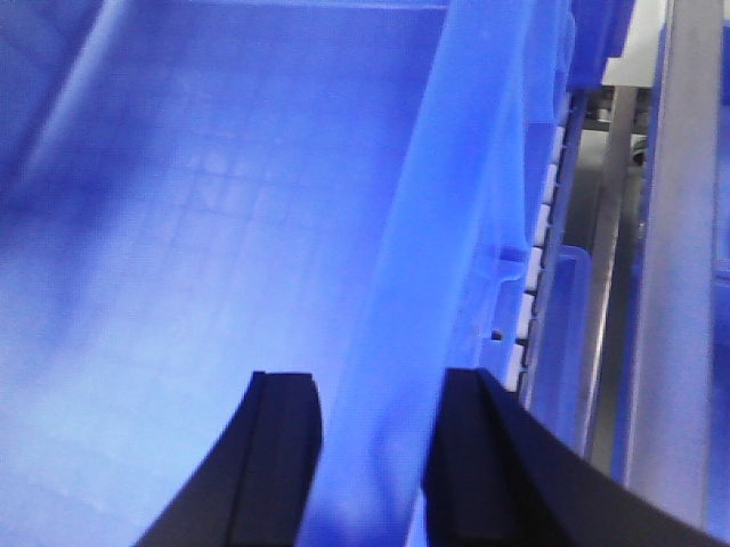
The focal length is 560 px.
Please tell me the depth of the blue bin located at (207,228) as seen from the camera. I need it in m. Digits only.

0.295

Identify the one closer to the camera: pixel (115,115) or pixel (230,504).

pixel (230,504)

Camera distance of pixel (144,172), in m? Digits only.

0.315

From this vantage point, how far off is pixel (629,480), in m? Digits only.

0.249

